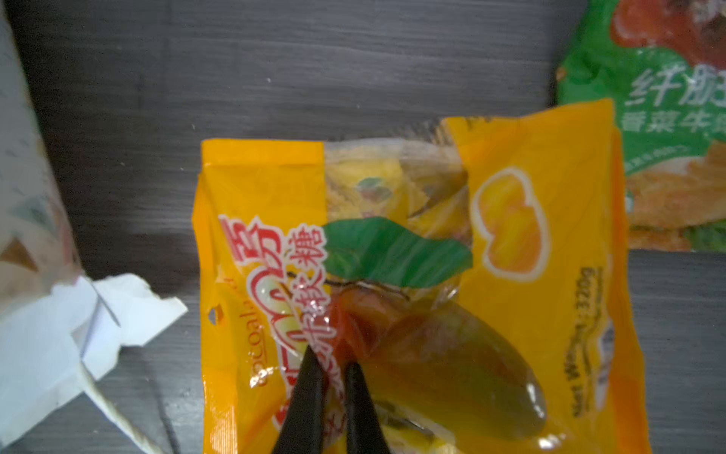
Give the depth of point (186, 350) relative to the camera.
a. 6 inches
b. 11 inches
a.
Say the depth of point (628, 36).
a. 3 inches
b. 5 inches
b.
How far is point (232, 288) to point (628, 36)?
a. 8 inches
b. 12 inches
a.
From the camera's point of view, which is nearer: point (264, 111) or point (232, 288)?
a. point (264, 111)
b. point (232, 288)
b.
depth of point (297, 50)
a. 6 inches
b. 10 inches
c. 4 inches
a.
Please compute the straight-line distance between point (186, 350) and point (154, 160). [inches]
4 inches
